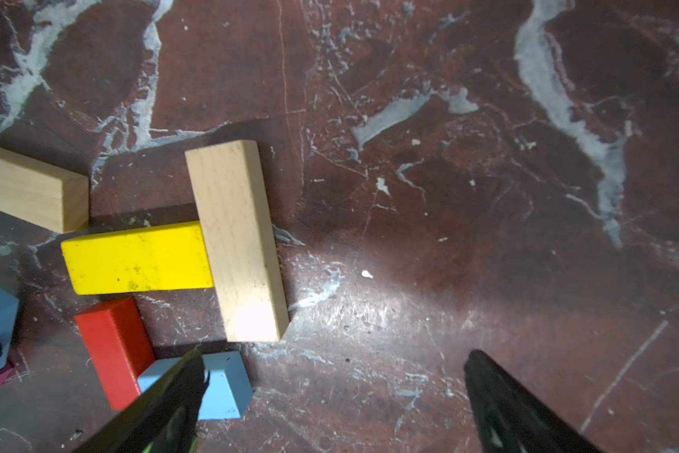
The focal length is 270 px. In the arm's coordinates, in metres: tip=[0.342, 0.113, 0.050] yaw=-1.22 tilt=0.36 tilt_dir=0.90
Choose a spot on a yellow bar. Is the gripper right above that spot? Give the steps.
Yellow bar: pixel (156, 258)
Where the gripper would land: (350, 307)
Offset right in the image ≈ -0.098 m
Offset up in the image ≈ 0.021 m
Image right, in the arm's axes = (cos(yaw), sin(yaw)) = (cos(-1.22), sin(-1.22)) = (0.344, -0.939)
Image up, in the arm's axes = (-sin(yaw), cos(yaw)) = (0.939, 0.344)
Move = offset right * image right + offset up * image up = -0.098 * (0.344, -0.939) + 0.021 * (0.939, 0.344) = (-0.014, 0.099) m
New position = tip + move = (0.342, 0.113) + (-0.014, 0.099) = (0.328, 0.212) m
Distance to move = sqrt((-0.014)^2 + 0.099^2) = 0.100 m
Lined up (within 0.02 m)? 0.100 >= 0.02, so no
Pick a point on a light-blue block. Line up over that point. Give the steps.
Light-blue block: pixel (227, 396)
Where the gripper would land: (350, 307)
Offset right in the image ≈ -0.063 m
Offset up in the image ≈ -0.048 m
Image right, in the arm's axes = (cos(yaw), sin(yaw)) = (cos(-1.22), sin(-1.22)) = (0.344, -0.939)
Image up, in the arm's axes = (-sin(yaw), cos(yaw)) = (0.939, 0.344)
Move = offset right * image right + offset up * image up = -0.063 * (0.344, -0.939) + (-0.048) * (0.939, 0.344) = (-0.067, 0.043) m
New position = tip + move = (0.342, 0.113) + (-0.067, 0.043) = (0.275, 0.156) m
Distance to move = sqrt((-0.067)^2 + 0.043^2) = 0.080 m
Lined up before the move (within 0.02 m)? 0.080 >= 0.02, so no
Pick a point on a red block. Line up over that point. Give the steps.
Red block: pixel (112, 330)
Where the gripper would land: (350, 307)
Offset right in the image ≈ -0.135 m
Offset up in the image ≈ -0.022 m
Image right, in the arm's axes = (cos(yaw), sin(yaw)) = (cos(-1.22), sin(-1.22)) = (0.344, -0.939)
Image up, in the arm's axes = (-sin(yaw), cos(yaw)) = (0.939, 0.344)
Move = offset right * image right + offset up * image up = -0.135 * (0.344, -0.939) + (-0.022) * (0.939, 0.344) = (-0.067, 0.119) m
New position = tip + move = (0.342, 0.113) + (-0.067, 0.119) = (0.275, 0.232) m
Distance to move = sqrt((-0.067)^2 + 0.119^2) = 0.137 m
Lined up before the move (within 0.02 m)? 0.137 >= 0.02, so no
